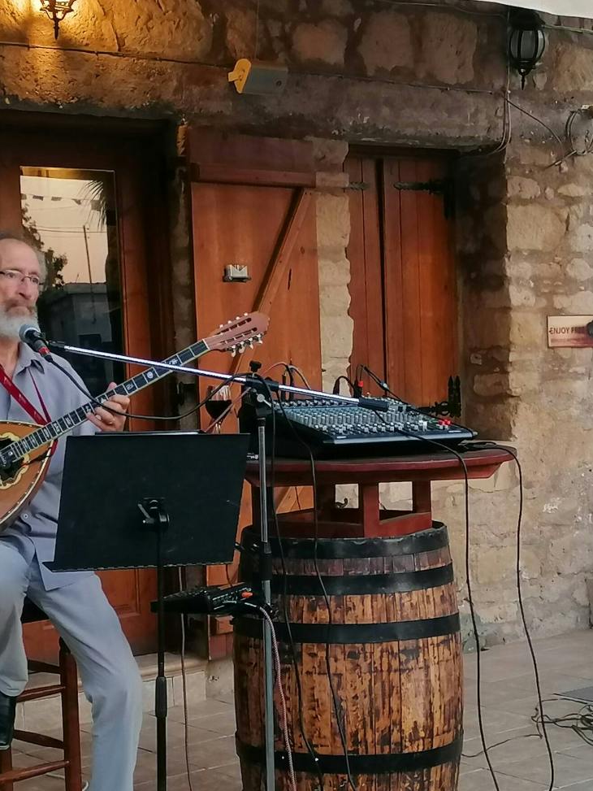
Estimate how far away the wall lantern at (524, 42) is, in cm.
668.0
